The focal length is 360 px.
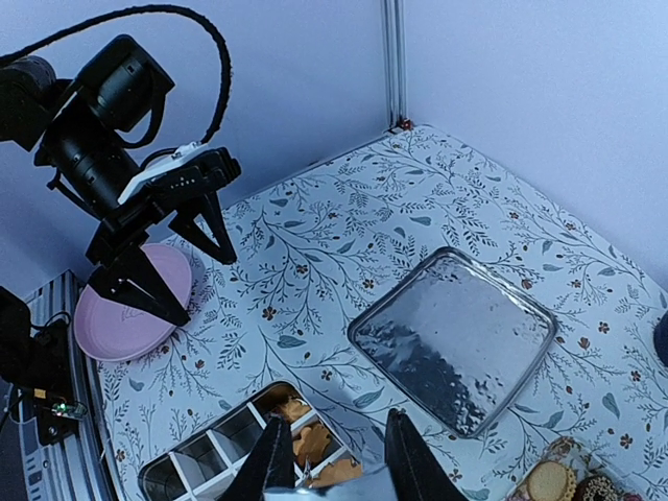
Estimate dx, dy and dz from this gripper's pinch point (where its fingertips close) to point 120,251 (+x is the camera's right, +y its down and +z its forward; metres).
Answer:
(-0.167, -0.050, 0.147)

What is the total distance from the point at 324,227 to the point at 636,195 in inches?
17.98

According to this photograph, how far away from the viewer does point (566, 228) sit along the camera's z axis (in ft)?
1.485

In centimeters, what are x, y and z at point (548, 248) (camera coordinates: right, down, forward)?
(29.5, 0.1, 43.2)

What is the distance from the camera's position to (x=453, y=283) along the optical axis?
41.5 centimetres

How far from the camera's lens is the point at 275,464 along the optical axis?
0.071m

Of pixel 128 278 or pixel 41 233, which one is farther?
pixel 41 233

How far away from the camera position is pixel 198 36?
437mm

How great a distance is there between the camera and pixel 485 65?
1.601ft

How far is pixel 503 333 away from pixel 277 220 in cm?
35.4

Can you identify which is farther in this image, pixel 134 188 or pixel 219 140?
pixel 219 140

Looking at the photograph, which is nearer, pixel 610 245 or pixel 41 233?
pixel 610 245

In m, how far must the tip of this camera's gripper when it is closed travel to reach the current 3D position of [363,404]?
0.261

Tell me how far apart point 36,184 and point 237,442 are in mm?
485

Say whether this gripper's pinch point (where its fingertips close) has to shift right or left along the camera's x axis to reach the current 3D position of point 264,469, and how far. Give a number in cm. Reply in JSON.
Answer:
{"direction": "left", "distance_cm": 1.7}

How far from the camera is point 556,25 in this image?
34.6 cm

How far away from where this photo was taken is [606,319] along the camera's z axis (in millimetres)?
344

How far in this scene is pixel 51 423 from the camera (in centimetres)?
30.8

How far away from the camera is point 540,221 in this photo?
18.41 inches

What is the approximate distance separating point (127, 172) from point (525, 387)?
16.65 inches

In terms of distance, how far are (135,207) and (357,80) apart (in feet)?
1.758

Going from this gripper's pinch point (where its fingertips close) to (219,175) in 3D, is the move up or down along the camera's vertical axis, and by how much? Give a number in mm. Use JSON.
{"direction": "up", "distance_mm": 100}

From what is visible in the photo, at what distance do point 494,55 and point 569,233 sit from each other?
11.64 inches

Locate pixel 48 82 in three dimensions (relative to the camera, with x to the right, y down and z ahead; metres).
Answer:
(-0.231, -0.133, 0.200)

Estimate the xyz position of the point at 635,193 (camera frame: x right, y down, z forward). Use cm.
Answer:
(41.2, -7.5, 36.4)

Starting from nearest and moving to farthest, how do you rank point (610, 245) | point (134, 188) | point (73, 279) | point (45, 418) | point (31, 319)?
point (134, 188) → point (45, 418) → point (610, 245) → point (31, 319) → point (73, 279)

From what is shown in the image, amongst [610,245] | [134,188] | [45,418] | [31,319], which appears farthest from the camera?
[31,319]
